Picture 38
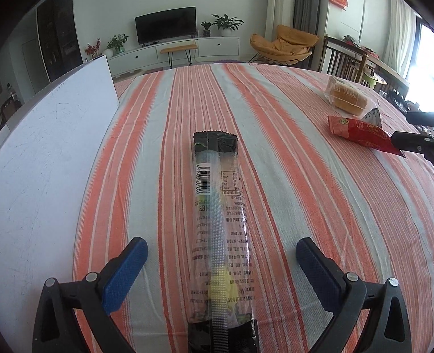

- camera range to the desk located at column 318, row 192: 5.3in
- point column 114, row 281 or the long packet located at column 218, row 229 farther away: the long packet located at column 218, row 229
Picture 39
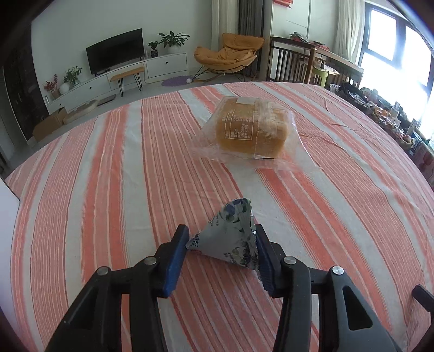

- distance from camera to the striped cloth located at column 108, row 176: 6.5in
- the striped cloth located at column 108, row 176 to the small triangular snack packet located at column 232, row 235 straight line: 6.3in
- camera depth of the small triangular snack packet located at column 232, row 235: 3.6in
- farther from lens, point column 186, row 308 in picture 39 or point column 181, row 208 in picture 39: point column 181, row 208 in picture 39
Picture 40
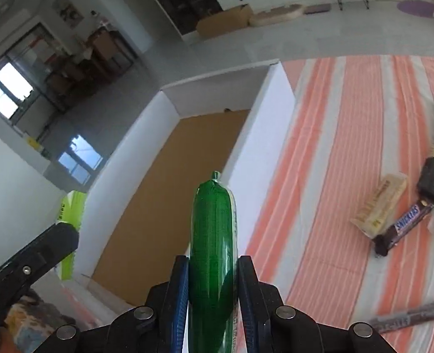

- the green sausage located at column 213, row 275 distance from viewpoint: 3.9in
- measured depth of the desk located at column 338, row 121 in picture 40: 16.0in
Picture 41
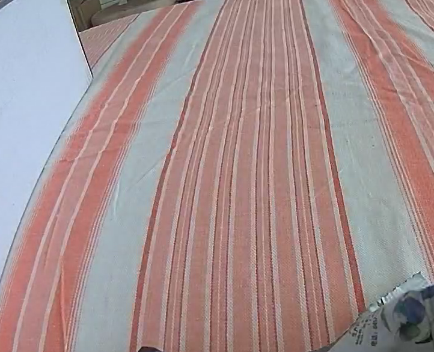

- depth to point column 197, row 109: 8.6in
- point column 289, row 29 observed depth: 11.4in
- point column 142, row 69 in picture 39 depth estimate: 64.7in
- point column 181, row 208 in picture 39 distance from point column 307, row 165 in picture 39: 5.8in
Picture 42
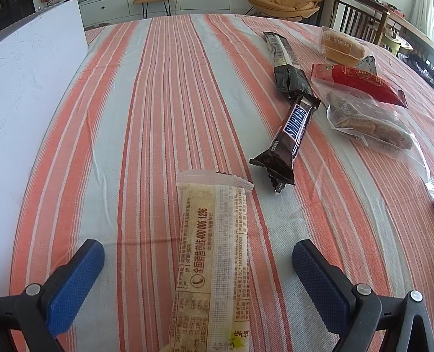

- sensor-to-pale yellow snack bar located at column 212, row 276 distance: 3.5in
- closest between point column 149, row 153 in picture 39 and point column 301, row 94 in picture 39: point column 149, row 153 in picture 39
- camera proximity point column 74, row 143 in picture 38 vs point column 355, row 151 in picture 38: point column 74, row 143 in picture 38
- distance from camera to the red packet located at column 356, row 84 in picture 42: 8.2in
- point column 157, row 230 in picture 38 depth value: 4.6in
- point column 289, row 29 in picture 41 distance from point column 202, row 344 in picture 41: 10.1in
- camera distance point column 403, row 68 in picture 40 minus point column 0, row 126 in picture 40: -79.8in
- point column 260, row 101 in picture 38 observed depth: 9.3in
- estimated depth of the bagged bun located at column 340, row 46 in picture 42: 9.8in
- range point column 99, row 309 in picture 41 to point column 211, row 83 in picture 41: 6.2in
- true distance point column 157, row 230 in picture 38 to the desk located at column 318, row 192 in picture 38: 5.3in
